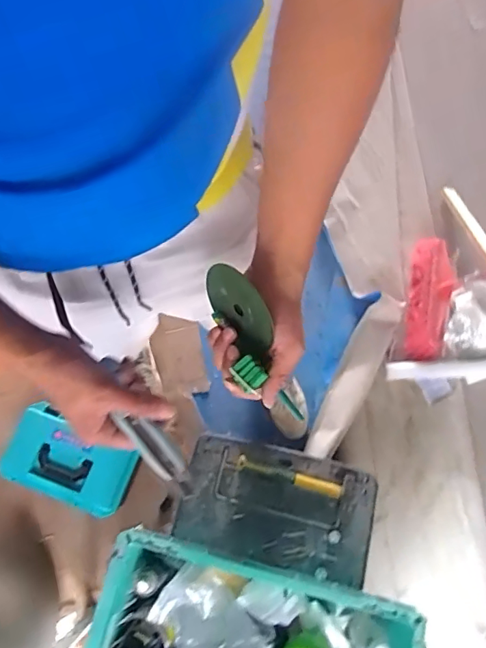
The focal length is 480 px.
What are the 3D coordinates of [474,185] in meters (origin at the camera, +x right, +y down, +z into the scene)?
(0.714, -0.427, 1.470)

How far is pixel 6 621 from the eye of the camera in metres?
1.20

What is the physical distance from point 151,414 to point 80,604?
3.222 ft

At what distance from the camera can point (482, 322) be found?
4.168ft

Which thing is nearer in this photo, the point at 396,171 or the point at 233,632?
the point at 233,632

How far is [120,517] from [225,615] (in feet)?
1.45

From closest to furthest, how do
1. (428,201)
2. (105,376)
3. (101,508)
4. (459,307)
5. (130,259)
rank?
(105,376)
(130,259)
(101,508)
(459,307)
(428,201)

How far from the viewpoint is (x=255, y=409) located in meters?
1.33

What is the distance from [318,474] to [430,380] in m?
0.43

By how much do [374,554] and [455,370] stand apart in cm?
52.2

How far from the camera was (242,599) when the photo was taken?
3.037ft

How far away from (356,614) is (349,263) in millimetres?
903

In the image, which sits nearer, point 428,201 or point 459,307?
point 459,307

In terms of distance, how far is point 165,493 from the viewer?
126.6 cm

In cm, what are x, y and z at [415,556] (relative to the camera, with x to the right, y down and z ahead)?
(42.2, 57.0, 117.4)

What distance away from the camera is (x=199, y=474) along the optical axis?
1166 millimetres

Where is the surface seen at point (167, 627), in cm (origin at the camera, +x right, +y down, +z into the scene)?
(-14.6, 58.5, 93.2)

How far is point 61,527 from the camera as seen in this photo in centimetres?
126.5

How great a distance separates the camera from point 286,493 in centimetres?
110.2

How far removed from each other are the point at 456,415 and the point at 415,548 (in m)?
0.35

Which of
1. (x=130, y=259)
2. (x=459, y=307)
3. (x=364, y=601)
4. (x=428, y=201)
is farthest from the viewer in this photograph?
(x=428, y=201)

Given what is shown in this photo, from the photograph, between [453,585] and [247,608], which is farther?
[453,585]

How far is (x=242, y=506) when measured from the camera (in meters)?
1.12
